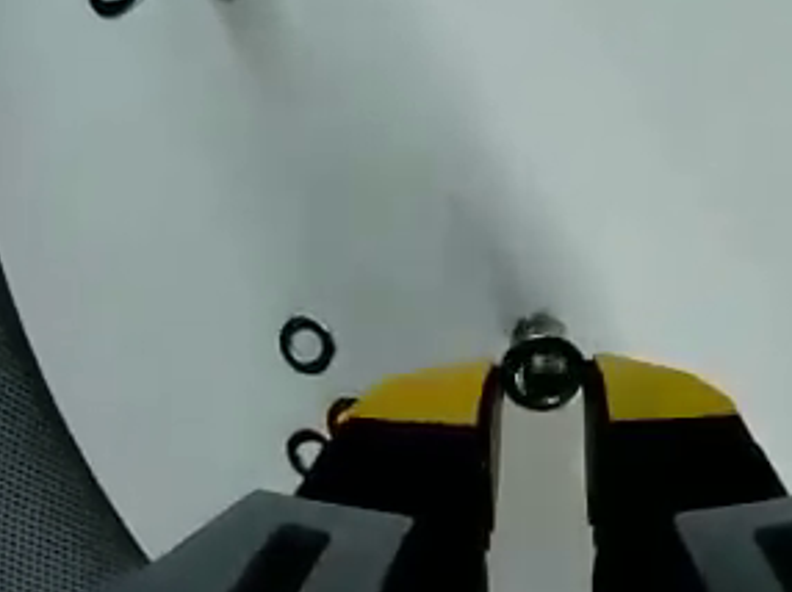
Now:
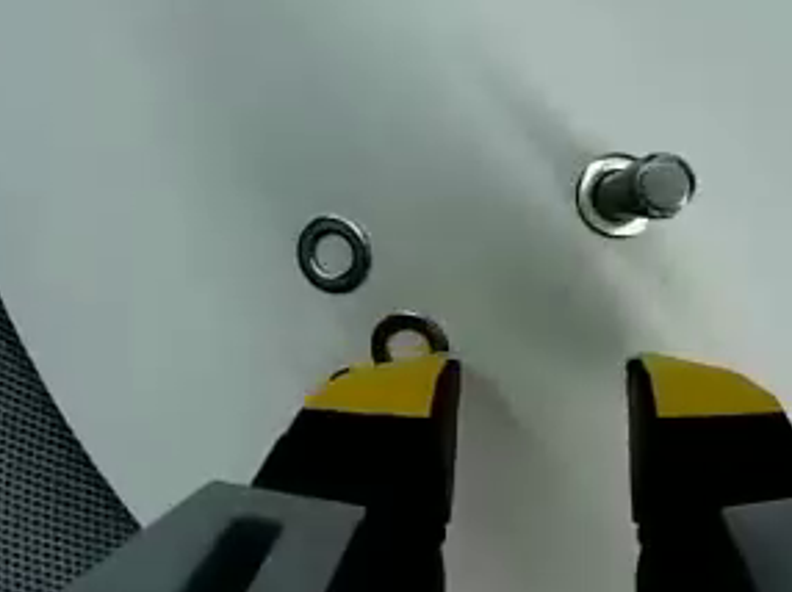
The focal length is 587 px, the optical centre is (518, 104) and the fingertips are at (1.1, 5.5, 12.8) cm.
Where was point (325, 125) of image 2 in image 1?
[313, 243]
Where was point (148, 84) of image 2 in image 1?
[169, 174]
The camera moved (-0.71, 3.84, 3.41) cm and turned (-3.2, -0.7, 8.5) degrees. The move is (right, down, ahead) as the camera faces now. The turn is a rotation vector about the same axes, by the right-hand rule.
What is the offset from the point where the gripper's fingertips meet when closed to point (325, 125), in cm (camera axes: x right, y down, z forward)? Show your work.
In image 1: (313, 243)
Lens distortion: too large to triangulate
Estimated depth ≈ 14.3 cm
Right of the camera ≈ -4.9 cm
Down from the camera ≈ 0.5 cm
Offset = (right, down, depth) - fingertips = (-4.9, 0.5, 14.3) - (1.1, 5.5, 12.8) = (-6.0, -5.0, 1.5) cm
Between the fingers? no
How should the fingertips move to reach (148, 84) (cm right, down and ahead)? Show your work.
In image 1: (169, 174)
Lens distortion: too large to triangulate
Estimated depth ≈ 14.8 cm
Right of the camera ≈ -10.9 cm
Down from the camera ≈ -0.6 cm
Offset = (right, down, depth) - fingertips = (-10.9, -0.6, 14.8) - (1.1, 5.5, 12.8) = (-12.0, -6.1, 2.0) cm
Between the fingers? no
